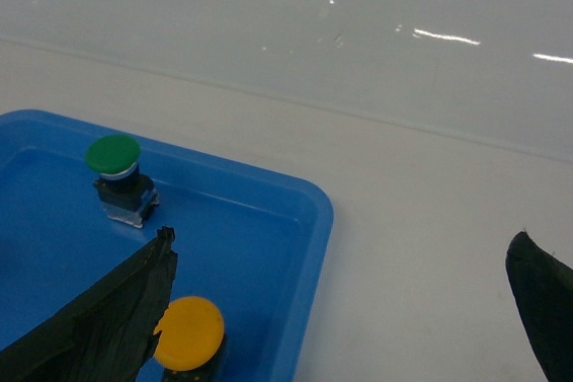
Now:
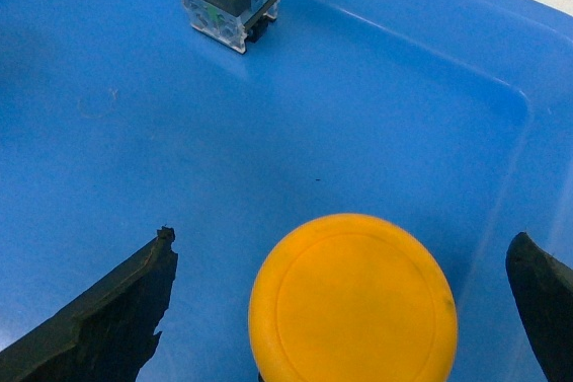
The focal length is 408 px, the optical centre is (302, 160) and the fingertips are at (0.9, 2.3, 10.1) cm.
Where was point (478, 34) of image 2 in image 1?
[268, 195]
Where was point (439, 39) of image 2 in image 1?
[252, 200]
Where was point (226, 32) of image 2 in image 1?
[129, 219]
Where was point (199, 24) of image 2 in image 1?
[113, 216]
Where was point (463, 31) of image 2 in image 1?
[262, 195]
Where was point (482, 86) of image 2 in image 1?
[277, 221]
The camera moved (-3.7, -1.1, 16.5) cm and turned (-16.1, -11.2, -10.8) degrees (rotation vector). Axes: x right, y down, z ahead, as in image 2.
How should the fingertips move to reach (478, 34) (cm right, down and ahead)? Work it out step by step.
Same point in image 1: (268, 195)
Lens distortion: small
Corrected for the turn = (268, 195) rotated by (16.1, 11.2, 10.8) degrees = (353, 80)
Shift in x = 353 - 478 = -125 px
Pixels from centre = 353 - 302 = 51 px
Depth = (focal length · move right - pixels from centre · move ahead) / shift = (408 · (-3.7) - 51 · 16.5) / (-125) = (-1509.6 - 841.5) / (-125) = -2351.1 / (-125) = 18.8 cm
Right of the camera = (x - centre x) · depth / focal length = (478 - 302) · 18.8 / 408 = 8.1 cm
Down from the camera = (y - centre y) · depth / focal length = (34 - 160) · 18.8 / 408 = -5.8 cm
From the fingertips = (right, down, depth) - fingertips = (8.1, -5.8, 18.8) - (0.9, 2.3, 10.1) = (7.2, -8.1, 8.7) cm
Would closing now pinch that exact spot? no
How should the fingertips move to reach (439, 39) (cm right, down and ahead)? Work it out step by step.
Same point in image 1: (252, 200)
Lens distortion: small
Corrected for the turn = (252, 200) rotated by (16.1, 11.2, 10.8) degrees = (336, 82)
Shift in x = 336 - 439 = -103 px
Pixels from centre = 336 - 302 = 34 px
Depth = (focal length · move right - pixels from centre · move ahead) / shift = (408 · (-3.7) - 34 · 16.5) / (-103) = (-1509.6 - 561) / (-103) = -2070.6 / (-103) = 20.1 cm
Right of the camera = (x - centre x) · depth / focal length = (439 - 302) · 20.1 / 408 = 6.7 cm
Down from the camera = (y - centre y) · depth / focal length = (39 - 160) · 20.1 / 408 = -6.0 cm
From the fingertips = (right, down, depth) - fingertips = (6.7, -6.0, 20.1) - (0.9, 2.3, 10.1) = (5.8, -8.3, 10.0) cm
Would closing now pinch that exact spot? no
